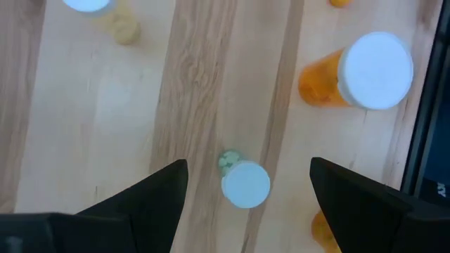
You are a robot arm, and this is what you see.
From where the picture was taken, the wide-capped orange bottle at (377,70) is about 125 millimeters away.
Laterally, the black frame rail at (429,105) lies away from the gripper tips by 177 millimeters right.
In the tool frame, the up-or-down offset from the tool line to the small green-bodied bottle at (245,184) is 13 millimeters down.
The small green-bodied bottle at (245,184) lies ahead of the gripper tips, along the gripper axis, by 6 millimeters.
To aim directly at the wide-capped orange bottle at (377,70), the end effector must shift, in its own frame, up.
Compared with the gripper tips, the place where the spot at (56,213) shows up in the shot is lower.
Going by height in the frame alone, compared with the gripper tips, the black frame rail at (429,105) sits higher.
